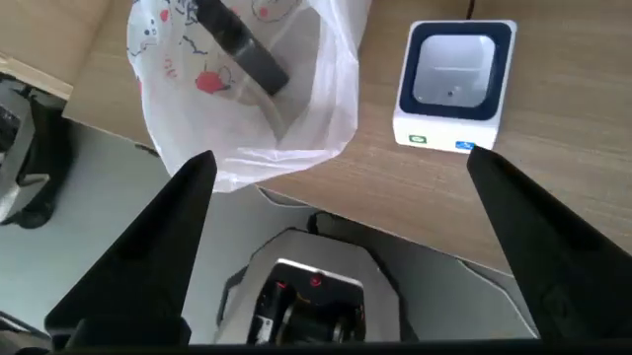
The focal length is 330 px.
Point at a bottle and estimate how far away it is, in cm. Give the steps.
Pixel: (243, 44)
Opposite edges: (227, 53), (251, 32)
Apparent span = √((251 - 227)² + (53 - 32)²) = 32 px
Real span ≈ 3.5 cm
Depth = focal length · real span / apparent span = 330 · 3.5 / 32 = 36.1 cm
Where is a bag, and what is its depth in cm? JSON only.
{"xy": [247, 118], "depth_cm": 41.3}
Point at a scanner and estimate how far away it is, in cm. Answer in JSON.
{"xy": [454, 84], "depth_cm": 29.5}
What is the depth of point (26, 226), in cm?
151.3
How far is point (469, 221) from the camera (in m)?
0.317
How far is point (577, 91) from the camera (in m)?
0.312
